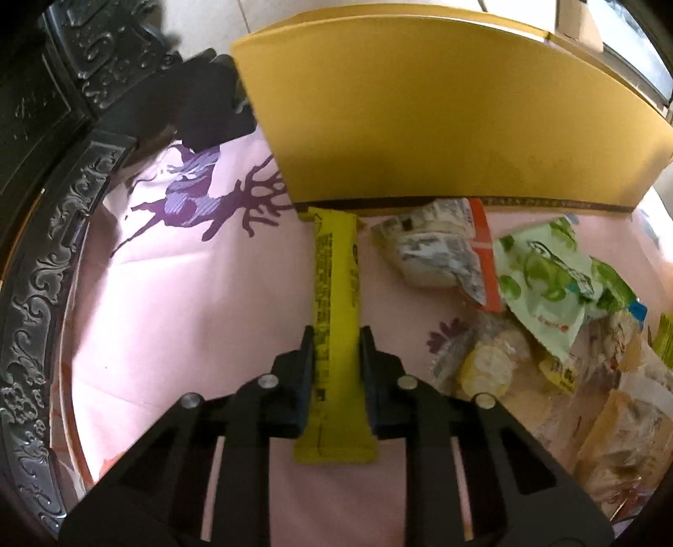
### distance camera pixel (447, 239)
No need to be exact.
11cm

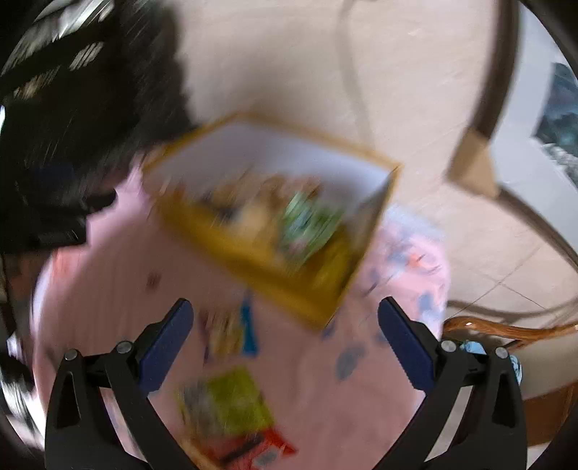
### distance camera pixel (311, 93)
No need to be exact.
32cm

